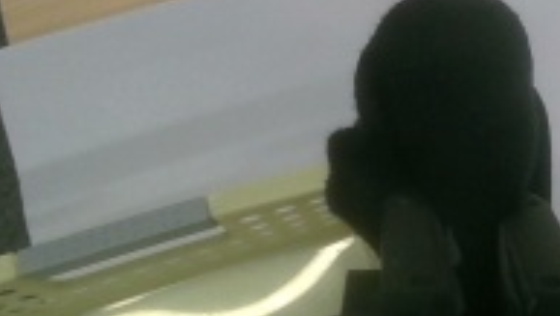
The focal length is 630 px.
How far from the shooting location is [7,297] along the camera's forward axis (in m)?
0.29

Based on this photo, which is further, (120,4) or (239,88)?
(120,4)

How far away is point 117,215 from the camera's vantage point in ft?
1.17

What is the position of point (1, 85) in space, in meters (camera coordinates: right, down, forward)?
(-0.149, -0.039, 0.383)

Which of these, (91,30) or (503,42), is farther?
(91,30)

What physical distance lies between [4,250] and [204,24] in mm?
898

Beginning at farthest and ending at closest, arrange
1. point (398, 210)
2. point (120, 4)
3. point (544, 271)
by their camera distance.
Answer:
point (120, 4) > point (398, 210) > point (544, 271)

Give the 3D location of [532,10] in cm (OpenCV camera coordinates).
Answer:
(14.3, -8.5, 34.4)

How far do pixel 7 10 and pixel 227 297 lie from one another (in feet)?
0.74

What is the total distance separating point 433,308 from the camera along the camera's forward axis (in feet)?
0.25

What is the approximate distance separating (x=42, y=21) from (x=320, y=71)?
0.17 metres

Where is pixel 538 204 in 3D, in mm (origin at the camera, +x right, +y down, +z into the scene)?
(46, 8, 106)

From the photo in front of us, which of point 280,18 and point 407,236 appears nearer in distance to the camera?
point 407,236

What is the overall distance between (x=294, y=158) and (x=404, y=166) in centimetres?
23.3

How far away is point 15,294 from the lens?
29.0cm

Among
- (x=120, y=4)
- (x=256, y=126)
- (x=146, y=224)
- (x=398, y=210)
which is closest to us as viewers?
(x=398, y=210)

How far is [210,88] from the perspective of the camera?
363 mm

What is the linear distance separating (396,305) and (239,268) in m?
0.26

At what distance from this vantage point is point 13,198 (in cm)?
115.6

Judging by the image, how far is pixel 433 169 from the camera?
0.11 meters

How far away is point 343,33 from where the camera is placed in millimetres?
359

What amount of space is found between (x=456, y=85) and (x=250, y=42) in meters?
0.27

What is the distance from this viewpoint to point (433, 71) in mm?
108
